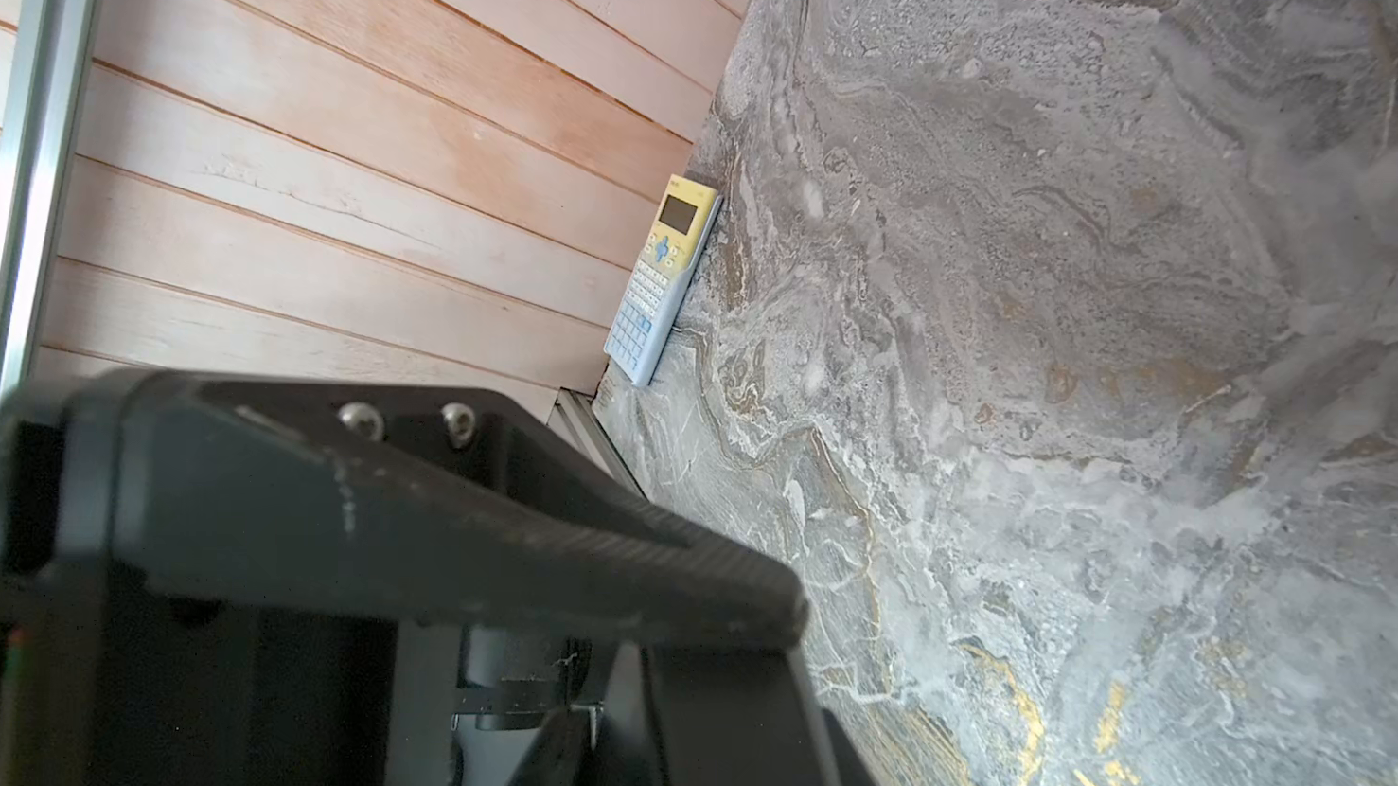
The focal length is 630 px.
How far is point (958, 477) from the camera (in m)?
0.286
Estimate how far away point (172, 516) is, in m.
0.067
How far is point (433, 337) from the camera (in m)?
0.604
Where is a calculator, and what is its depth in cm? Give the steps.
Position in the image: (690, 204)
Edges: (623, 370), (698, 183)
Size in pixels = √((698 - 623)² + (370 - 183)²) = 201 px
Real size ≈ 15.8 cm
Distance = focal length · real size / size in pixels = 630 · 15.8 / 201 = 49.5 cm
